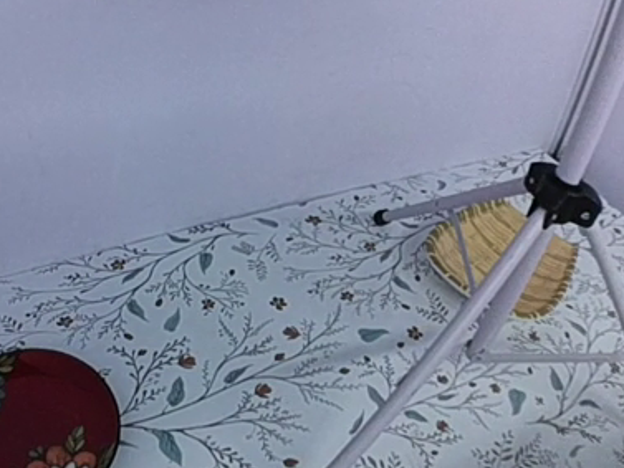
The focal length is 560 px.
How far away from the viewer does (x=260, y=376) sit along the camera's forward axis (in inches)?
19.49

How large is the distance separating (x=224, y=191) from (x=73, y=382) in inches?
10.95

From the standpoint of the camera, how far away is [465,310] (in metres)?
0.368

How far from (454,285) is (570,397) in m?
0.174

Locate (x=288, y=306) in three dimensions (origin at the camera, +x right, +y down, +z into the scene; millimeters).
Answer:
(-23, 73, 566)

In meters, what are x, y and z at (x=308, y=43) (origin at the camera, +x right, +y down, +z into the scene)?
(-0.002, -0.196, 0.560)

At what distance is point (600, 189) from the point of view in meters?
0.915

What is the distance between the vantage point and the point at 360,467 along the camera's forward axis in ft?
1.440

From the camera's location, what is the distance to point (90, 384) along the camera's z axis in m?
0.436

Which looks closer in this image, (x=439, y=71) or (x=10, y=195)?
(x=10, y=195)

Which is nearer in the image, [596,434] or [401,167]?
[596,434]

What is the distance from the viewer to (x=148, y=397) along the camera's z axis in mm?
456

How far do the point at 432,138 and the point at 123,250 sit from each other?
43.8 centimetres

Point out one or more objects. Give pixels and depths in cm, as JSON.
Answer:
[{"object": "plate", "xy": [25, 427], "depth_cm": 40.1}]

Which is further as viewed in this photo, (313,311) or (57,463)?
(313,311)

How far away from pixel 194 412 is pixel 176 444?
0.034m

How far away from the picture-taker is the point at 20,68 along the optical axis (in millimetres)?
416

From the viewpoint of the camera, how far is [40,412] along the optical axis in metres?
0.414
